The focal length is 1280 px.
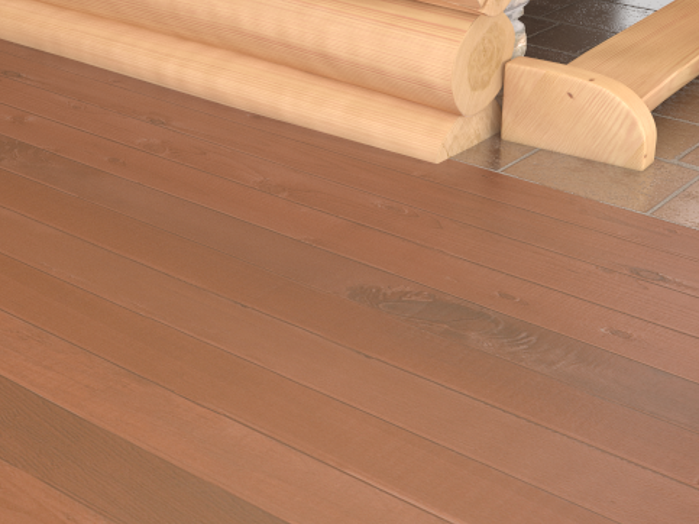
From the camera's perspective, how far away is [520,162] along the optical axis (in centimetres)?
410

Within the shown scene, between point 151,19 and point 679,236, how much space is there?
2.22 metres

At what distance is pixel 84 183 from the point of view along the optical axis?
394 cm

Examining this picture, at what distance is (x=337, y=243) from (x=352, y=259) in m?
0.11

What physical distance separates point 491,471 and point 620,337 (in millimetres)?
650

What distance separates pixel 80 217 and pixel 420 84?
114cm

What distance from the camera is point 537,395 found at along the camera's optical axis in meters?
2.87

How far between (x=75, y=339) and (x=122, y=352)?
13 centimetres

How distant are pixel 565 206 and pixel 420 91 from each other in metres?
0.63

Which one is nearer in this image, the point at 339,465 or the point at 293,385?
the point at 339,465

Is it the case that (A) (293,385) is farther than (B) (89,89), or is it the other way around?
(B) (89,89)

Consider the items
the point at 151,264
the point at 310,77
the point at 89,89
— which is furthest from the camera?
the point at 89,89

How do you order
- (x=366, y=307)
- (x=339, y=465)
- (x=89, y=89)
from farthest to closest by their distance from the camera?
1. (x=89, y=89)
2. (x=366, y=307)
3. (x=339, y=465)

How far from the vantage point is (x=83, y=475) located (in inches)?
103

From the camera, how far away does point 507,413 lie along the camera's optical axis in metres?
2.81

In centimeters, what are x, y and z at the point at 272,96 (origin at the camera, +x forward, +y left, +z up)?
(444, 27, 58)

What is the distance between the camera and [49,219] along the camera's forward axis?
3707 millimetres

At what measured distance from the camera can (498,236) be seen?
361 cm

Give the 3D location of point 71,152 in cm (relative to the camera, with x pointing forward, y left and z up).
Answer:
(417, 90, 35)

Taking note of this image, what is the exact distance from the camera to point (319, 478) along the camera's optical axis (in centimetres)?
260

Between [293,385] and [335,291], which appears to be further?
[335,291]

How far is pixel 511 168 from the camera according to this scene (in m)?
4.06

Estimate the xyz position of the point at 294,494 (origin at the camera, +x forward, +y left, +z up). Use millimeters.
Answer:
(2557, 108, -456)
